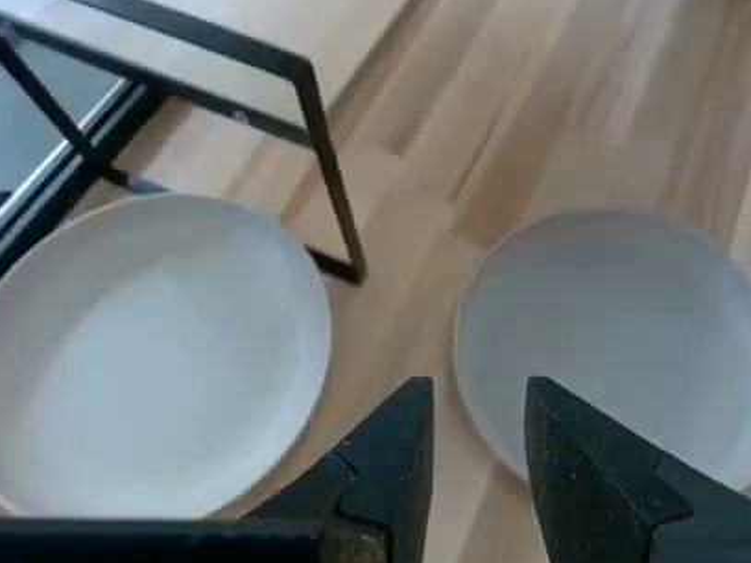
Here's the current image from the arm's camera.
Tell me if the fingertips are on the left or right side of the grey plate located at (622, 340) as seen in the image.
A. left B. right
A
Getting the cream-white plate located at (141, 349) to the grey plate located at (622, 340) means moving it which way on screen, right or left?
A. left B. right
B
